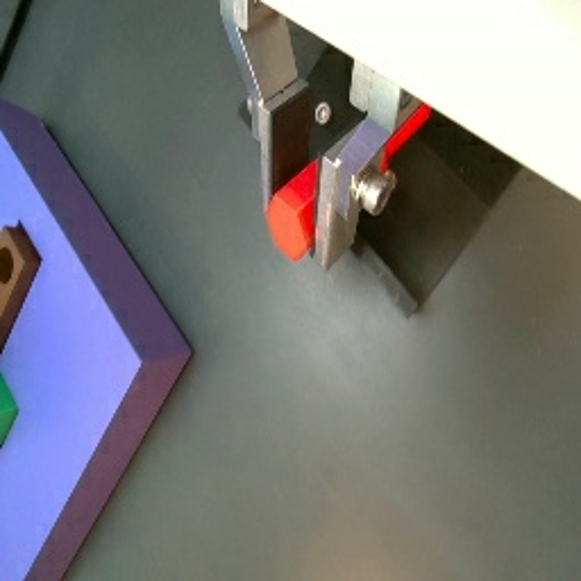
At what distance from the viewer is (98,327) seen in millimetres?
222

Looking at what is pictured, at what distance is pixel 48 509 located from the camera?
0.238 meters

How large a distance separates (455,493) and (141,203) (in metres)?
0.261

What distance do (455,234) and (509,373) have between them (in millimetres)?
61

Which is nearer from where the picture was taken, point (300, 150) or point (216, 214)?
point (300, 150)

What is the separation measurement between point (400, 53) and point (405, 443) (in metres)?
0.174

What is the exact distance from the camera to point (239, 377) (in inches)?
9.64

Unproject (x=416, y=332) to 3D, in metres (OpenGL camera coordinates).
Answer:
(0.076, -0.017, -0.203)

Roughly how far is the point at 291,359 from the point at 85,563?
232 mm

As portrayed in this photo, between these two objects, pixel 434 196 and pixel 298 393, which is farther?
pixel 298 393

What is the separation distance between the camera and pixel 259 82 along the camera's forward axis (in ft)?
0.412

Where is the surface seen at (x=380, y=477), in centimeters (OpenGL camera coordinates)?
(5.7, -8.2, -20.9)

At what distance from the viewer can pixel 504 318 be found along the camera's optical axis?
0.611ft

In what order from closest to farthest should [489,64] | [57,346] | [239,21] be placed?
1. [489,64]
2. [239,21]
3. [57,346]

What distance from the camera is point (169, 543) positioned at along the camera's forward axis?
266mm

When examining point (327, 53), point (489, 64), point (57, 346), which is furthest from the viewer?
point (57, 346)

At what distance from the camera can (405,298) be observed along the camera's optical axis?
159mm

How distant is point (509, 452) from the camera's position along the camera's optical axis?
0.185 metres

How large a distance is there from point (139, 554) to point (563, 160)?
0.319 metres

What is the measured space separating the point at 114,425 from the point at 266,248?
0.424 feet

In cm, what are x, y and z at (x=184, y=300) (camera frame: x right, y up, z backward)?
(-7.3, -0.4, -26.2)

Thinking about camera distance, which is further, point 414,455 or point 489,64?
point 414,455

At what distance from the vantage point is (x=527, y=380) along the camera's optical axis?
182 millimetres
